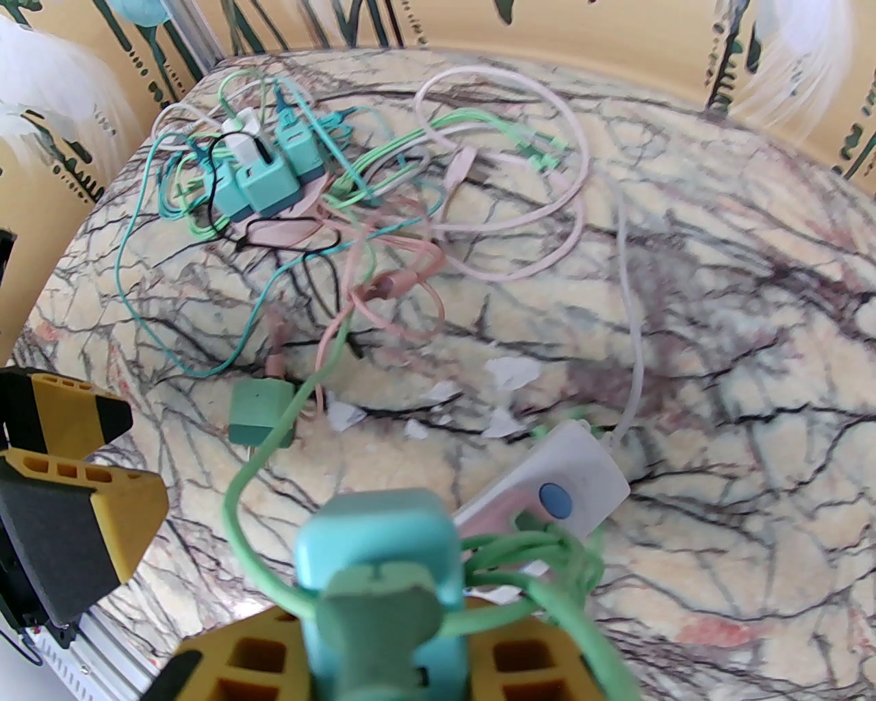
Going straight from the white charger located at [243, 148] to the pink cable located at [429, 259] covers 181 mm.
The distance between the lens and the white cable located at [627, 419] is 267 mm.
